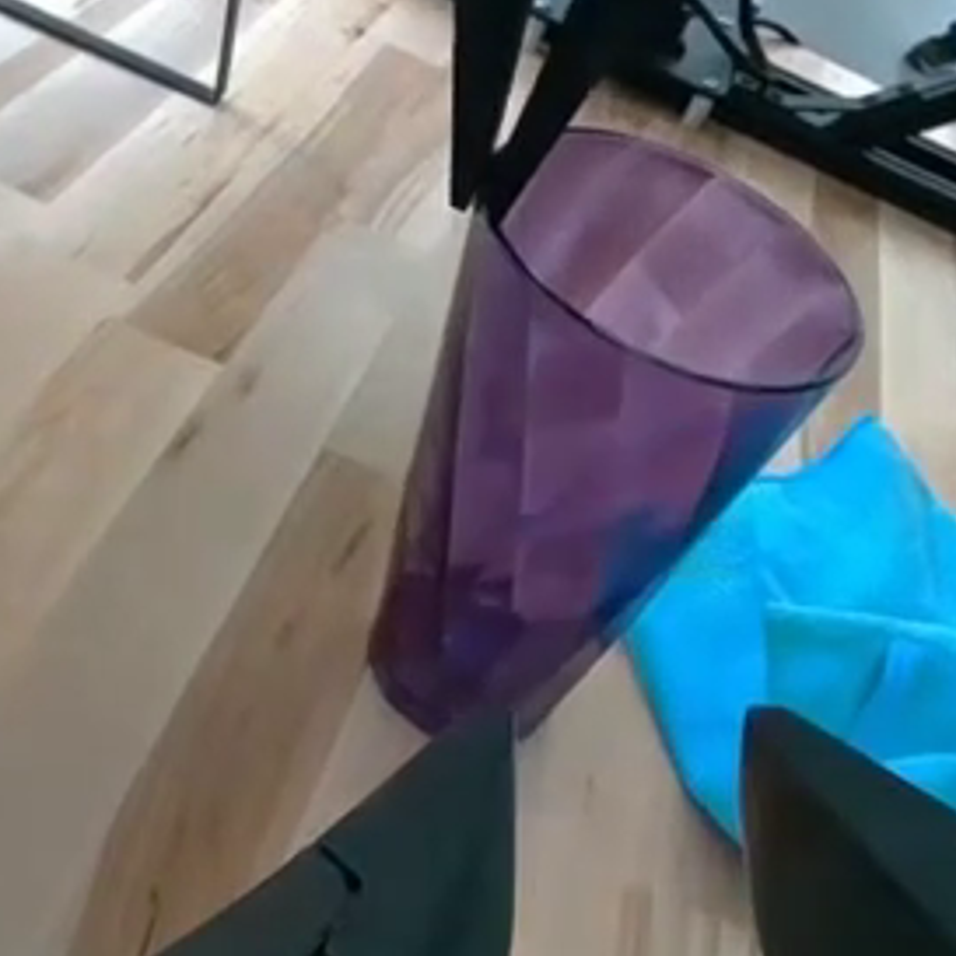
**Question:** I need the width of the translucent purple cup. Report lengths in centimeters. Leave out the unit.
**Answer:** 7.2

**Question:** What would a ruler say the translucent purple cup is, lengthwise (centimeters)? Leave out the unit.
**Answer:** 16.2

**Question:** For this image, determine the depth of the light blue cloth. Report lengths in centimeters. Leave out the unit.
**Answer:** 41.8

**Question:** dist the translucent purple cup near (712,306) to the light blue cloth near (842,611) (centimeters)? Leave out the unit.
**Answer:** 17.1

